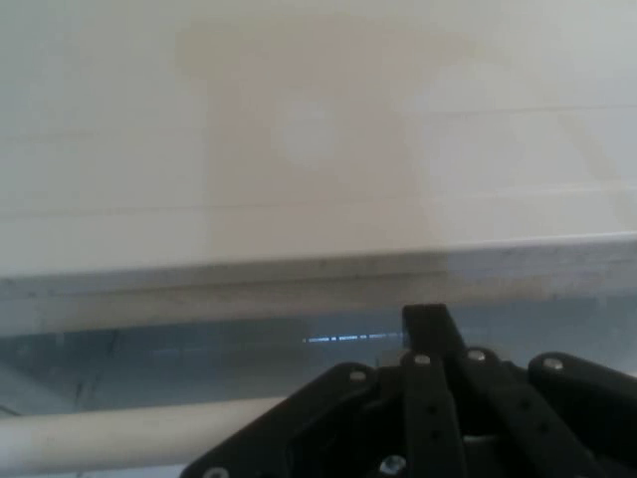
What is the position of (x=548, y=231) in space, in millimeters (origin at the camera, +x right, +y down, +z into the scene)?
(79, -2, 209)

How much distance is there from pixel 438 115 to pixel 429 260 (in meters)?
0.060

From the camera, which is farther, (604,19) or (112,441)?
(604,19)

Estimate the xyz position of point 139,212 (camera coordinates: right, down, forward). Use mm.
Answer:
(-62, -9, 209)

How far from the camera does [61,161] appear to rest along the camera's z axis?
8.60 inches

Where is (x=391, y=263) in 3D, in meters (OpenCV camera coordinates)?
(0.025, 0.009, 0.210)

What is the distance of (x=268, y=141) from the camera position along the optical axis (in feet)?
0.735

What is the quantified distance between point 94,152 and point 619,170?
191mm

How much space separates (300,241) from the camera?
205mm

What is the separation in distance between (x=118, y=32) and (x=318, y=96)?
8.7 cm

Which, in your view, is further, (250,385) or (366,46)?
(250,385)

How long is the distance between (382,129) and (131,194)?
9.5 centimetres

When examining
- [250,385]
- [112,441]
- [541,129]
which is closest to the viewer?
[112,441]

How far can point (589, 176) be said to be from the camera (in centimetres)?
22.0

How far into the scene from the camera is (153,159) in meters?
0.220

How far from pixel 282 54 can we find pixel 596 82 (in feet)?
0.412

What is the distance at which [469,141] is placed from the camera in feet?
0.740

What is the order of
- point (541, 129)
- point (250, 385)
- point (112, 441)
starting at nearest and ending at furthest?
1. point (112, 441)
2. point (541, 129)
3. point (250, 385)

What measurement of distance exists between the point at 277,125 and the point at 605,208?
0.122 metres

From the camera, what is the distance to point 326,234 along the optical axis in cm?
20.7

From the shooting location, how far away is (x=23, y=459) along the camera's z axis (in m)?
0.183

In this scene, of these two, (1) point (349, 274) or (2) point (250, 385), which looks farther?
(2) point (250, 385)

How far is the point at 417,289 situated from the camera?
225 mm
